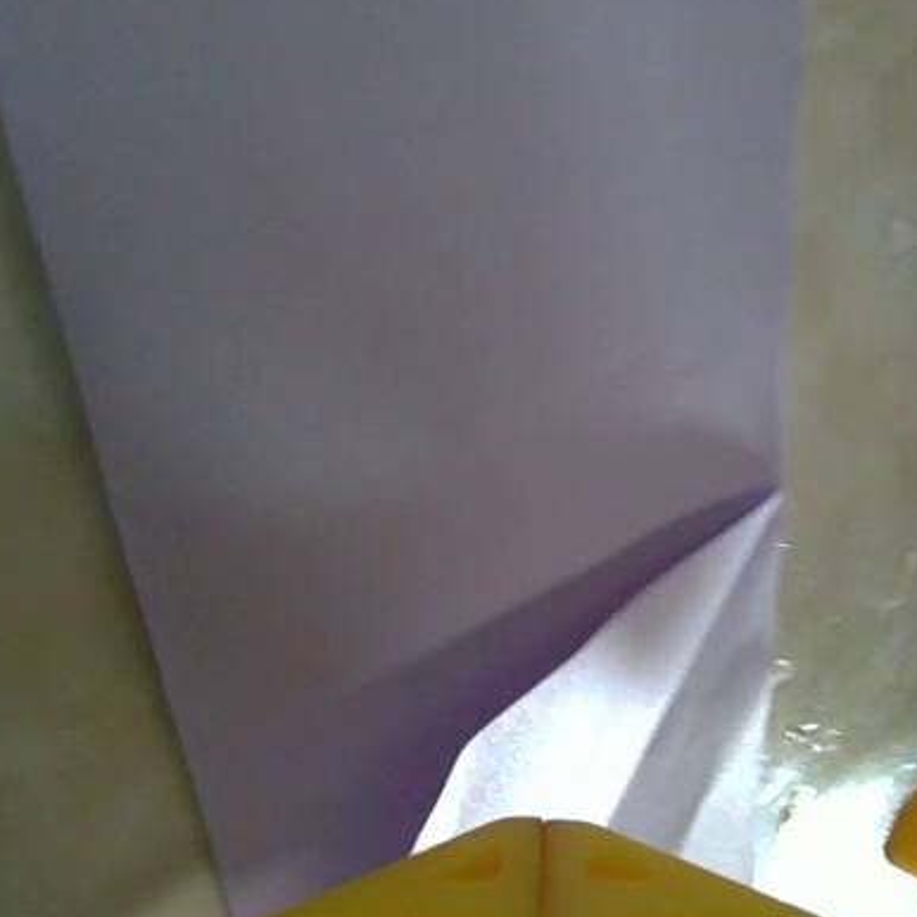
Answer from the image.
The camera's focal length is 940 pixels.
| EE-frame delta to the lilac paper at (412, 231) | 1.3 centimeters to the left, 5.8 centimeters up, 2.4 centimeters forward |
